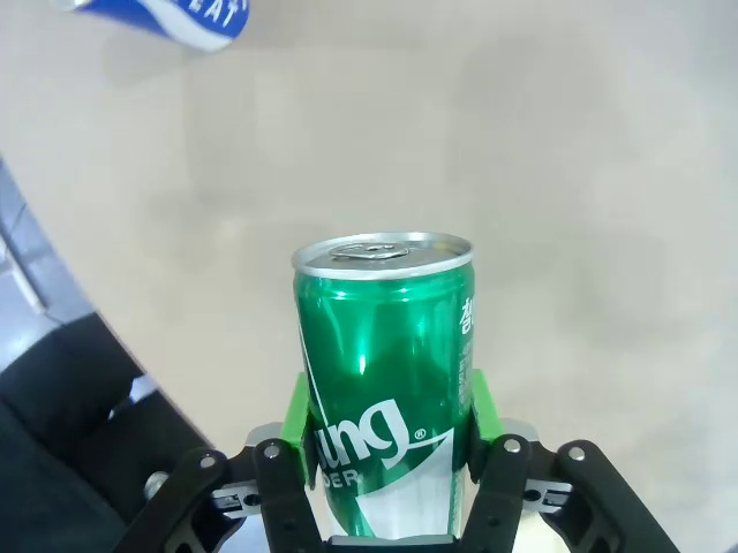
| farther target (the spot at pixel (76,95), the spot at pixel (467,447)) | The spot at pixel (76,95) |
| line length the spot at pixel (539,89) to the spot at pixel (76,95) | 33.4 centimeters |
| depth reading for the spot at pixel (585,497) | 8.1 centimeters |
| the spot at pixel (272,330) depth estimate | 29.3 centimeters |
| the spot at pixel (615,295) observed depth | 25.9 centimeters |
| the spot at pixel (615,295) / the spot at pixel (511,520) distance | 23.7 centimeters |
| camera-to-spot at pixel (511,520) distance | 7.4 centimeters |
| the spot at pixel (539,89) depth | 22.1 centimeters |
